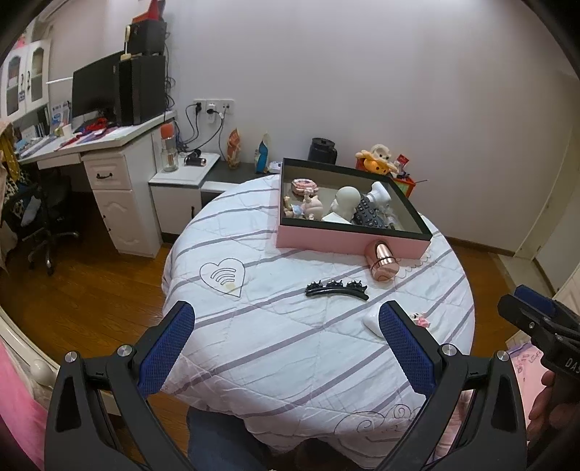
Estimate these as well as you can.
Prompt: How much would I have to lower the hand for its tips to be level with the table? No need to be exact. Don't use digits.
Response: One hundred thirty-seven millimetres

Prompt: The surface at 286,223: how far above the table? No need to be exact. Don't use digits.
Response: Forty-six millimetres

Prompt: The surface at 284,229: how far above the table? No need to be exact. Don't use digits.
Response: Thirty-four millimetres

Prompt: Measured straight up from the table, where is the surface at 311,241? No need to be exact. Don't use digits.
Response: Eighteen millimetres

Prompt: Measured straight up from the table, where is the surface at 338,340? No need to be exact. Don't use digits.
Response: Zero millimetres

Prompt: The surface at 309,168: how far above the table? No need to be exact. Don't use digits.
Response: Forty millimetres

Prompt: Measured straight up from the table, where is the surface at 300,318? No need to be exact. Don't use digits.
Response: Zero millimetres

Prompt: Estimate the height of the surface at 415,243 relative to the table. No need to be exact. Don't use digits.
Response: Thirty-six millimetres

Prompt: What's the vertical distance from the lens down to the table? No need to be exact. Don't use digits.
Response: Two hundred forty-nine millimetres

